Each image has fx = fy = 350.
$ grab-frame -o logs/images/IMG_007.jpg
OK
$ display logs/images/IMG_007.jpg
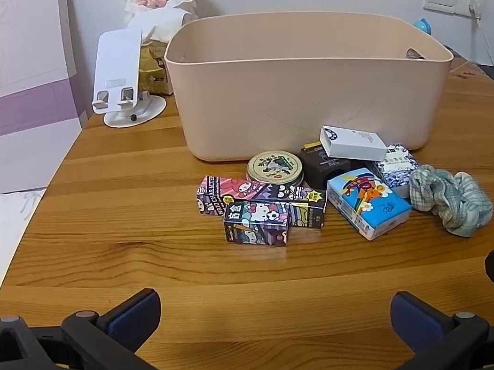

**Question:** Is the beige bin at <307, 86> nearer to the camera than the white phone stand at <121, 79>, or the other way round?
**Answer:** beige bin

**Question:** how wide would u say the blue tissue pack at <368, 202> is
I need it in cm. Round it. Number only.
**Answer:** 7

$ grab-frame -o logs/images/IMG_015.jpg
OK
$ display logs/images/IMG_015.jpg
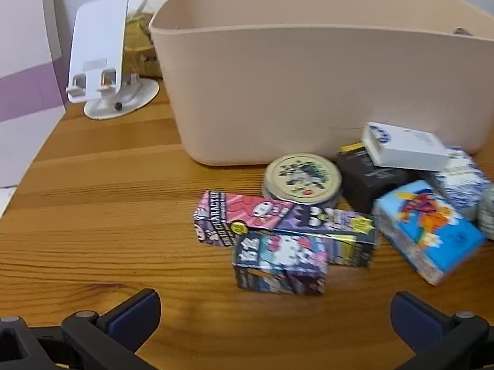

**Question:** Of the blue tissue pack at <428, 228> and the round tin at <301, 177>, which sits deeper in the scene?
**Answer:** round tin

